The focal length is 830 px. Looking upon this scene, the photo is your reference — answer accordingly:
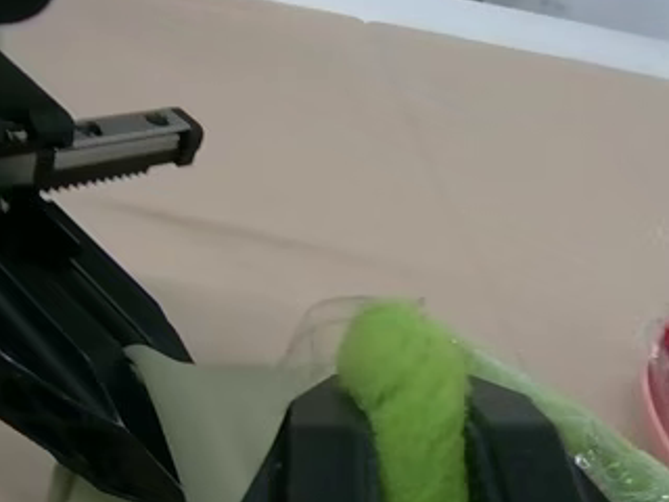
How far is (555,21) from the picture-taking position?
2.770ft

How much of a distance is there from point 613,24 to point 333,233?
2.254 ft

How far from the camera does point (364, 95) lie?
0.60 meters

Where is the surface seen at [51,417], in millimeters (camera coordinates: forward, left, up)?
(134, 47, -28)

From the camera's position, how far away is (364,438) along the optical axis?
72 mm

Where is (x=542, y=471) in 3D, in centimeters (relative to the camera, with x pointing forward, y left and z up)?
(6.8, -1.8, -1.9)

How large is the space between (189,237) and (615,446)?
0.32m

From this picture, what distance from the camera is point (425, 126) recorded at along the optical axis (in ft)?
1.90

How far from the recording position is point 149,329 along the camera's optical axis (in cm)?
15.0

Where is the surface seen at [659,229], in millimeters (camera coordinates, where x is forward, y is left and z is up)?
(551, -216, 14)

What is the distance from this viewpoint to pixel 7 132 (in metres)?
0.15

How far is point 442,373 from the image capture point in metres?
0.08

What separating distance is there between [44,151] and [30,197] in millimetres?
11

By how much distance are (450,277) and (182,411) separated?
1.098 feet

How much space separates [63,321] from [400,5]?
67.9 cm

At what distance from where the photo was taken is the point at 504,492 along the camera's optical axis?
0.216ft

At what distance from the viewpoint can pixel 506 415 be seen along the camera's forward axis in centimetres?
7.5
